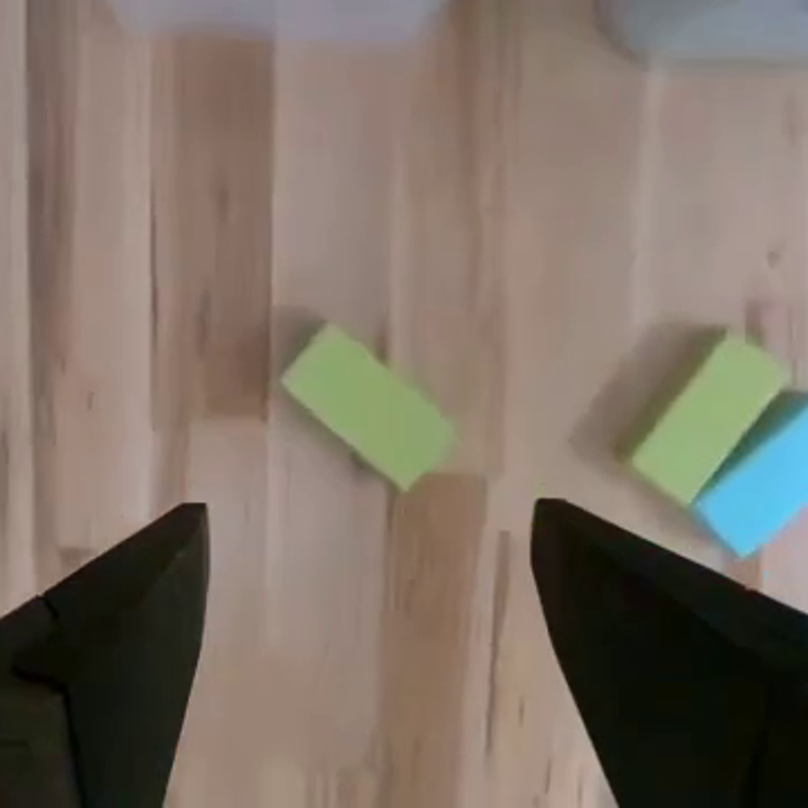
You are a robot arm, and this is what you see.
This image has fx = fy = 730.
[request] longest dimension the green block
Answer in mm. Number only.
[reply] 65
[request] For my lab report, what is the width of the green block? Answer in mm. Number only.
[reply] 31
